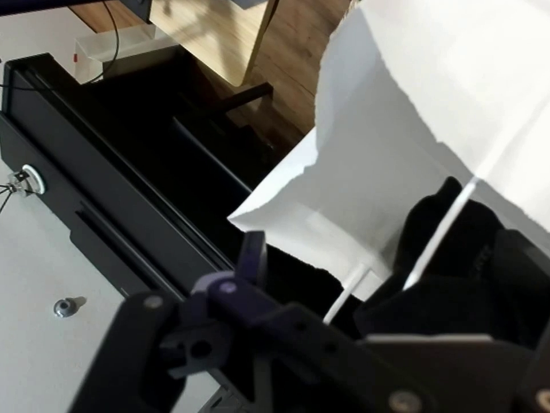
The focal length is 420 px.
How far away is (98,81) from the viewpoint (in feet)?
6.179

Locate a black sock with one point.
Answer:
(468,240)

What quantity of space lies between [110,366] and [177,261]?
127.8 centimetres

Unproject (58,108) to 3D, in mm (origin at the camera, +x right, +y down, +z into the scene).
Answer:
(-701, -321, 1425)

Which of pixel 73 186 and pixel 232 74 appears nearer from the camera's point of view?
pixel 232 74

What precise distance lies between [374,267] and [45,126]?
1.577m

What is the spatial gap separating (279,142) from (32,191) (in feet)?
3.350

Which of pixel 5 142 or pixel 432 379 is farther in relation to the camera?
pixel 5 142

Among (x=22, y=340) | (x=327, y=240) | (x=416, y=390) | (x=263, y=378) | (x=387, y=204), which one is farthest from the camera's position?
(x=22, y=340)

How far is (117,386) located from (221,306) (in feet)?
0.106

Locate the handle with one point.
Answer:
(443, 232)

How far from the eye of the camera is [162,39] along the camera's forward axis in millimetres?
2067

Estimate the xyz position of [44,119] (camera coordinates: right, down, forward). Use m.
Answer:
(-0.786, -0.298, 1.501)

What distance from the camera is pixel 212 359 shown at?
0.117 meters

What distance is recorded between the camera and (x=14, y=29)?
83.43 inches

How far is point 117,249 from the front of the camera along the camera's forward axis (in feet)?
5.018

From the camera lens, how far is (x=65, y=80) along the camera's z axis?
5.042 feet

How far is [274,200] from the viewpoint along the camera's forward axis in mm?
232

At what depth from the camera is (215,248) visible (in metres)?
1.226
